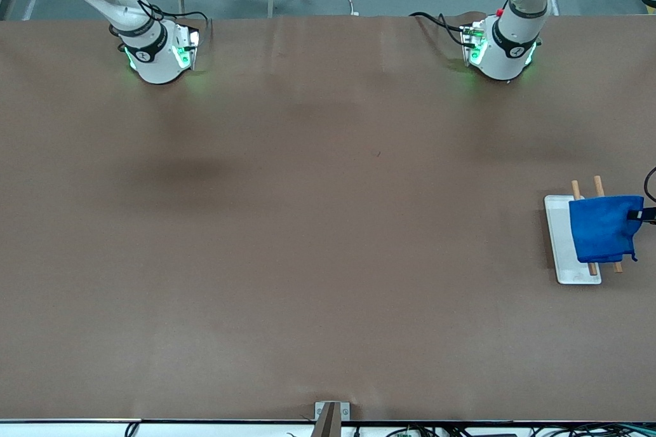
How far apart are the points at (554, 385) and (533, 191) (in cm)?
50.1
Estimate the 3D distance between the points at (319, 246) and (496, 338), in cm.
49.8
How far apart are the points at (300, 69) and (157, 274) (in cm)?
74.1
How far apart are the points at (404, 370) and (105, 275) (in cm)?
81.0
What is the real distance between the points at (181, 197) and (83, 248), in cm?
29.2
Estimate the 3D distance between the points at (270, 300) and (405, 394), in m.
0.397
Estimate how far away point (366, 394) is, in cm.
97.4
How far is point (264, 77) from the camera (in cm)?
130.4
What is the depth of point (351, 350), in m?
1.015
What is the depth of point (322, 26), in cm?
136.4
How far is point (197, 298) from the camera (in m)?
1.071
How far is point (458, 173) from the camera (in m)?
1.178
